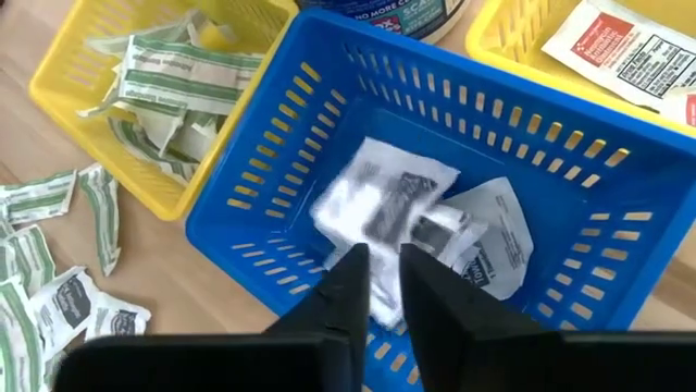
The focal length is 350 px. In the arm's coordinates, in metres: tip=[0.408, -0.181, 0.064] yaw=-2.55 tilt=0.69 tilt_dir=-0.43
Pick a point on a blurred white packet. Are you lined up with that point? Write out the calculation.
Blurred white packet: pixel (383, 212)
Spot straight below the gripper: (430, 261)
Offset right in the image ≈ -0.015 m
Offset up in the image ≈ 0.020 m
Image right, in the arm's axes = (cos(yaw), sin(yaw)) = (cos(-2.55), sin(-2.55)) = (-0.830, -0.558)
Image up, in the arm's axes = (-sin(yaw), cos(yaw)) = (0.558, -0.830)
Move = offset right * image right + offset up * image up = -0.015 * (-0.830, -0.558) + 0.020 * (0.558, -0.830) = (0.024, -0.008) m
Goal = tip + move = (0.408, -0.181) + (0.024, -0.008) = (0.432, -0.189) m
Length of the move = sqrt(0.024^2 + (-0.008)^2) = 0.025 m
Lined up (within 0.02 m)? 0.025 >= 0.02, so no
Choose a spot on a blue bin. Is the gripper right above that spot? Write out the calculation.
Blue bin: pixel (609, 284)
Spot straight below the gripper: (430, 261)
Offset right in the image ≈ 0.063 m
Offset up in the image ≈ -0.010 m
Image right, in the arm's axes = (cos(yaw), sin(yaw)) = (cos(-2.55), sin(-2.55)) = (-0.830, -0.558)
Image up, in the arm's axes = (-sin(yaw), cos(yaw)) = (0.558, -0.830)
Move = offset right * image right + offset up * image up = 0.063 * (-0.830, -0.558) + (-0.010) * (0.558, -0.830) = (-0.058, -0.027) m
Goal = tip + move = (0.408, -0.181) + (-0.058, -0.027) = (0.350, -0.208) m
Length of the move = sqrt((-0.058)^2 + (-0.027)^2) = 0.064 m
Lined up (within 0.02 m)? 0.064 >= 0.02, so no
